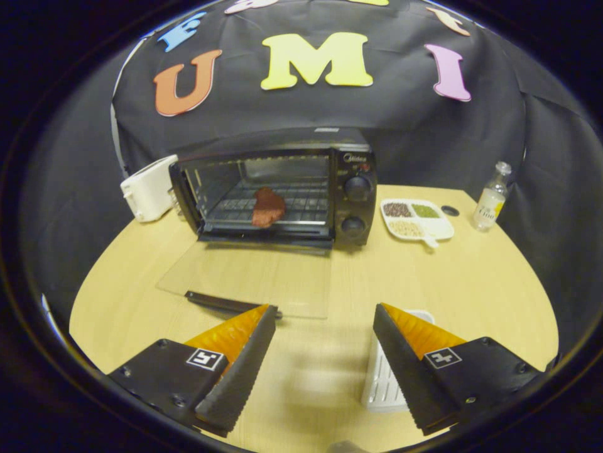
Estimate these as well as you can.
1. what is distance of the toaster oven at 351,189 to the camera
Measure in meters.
I'd say 0.266 m.
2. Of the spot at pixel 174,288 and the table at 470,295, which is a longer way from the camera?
That's the spot at pixel 174,288.
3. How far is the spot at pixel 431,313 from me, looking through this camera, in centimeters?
About 21.7 cm from the camera.
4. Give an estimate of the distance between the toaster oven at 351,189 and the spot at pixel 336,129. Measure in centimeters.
That's roughly 22.5 cm.
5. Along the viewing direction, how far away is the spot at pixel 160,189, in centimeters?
51.0 cm.
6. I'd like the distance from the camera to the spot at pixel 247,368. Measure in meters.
Roughly 0.076 m.
